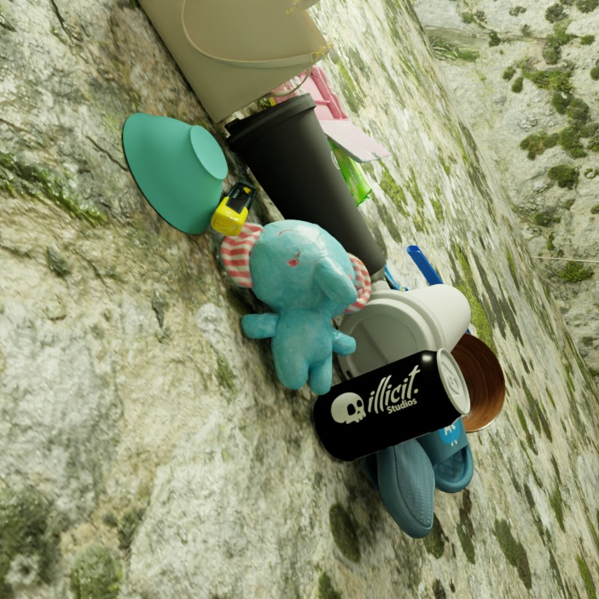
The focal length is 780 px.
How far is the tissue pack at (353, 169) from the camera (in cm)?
116.2
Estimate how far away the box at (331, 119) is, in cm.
106.1
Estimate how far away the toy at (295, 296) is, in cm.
77.2
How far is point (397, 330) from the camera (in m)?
0.903
